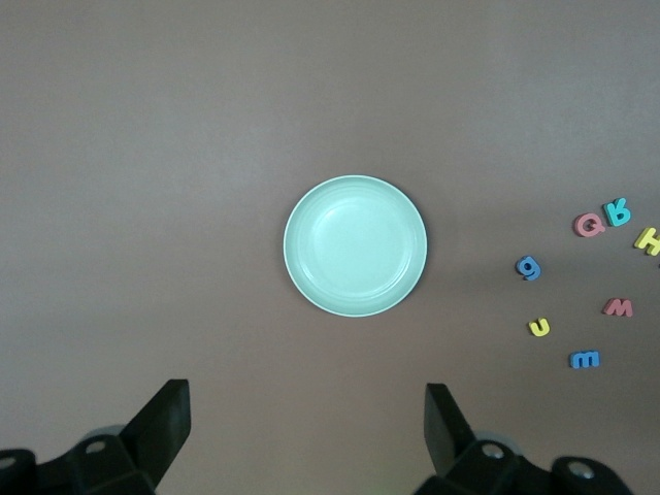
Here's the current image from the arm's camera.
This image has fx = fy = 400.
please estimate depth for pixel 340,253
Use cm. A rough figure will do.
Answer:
58
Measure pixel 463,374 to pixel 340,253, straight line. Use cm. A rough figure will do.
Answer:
26
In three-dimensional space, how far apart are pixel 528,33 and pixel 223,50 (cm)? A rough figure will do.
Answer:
41
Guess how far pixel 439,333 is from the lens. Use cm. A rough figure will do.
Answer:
59
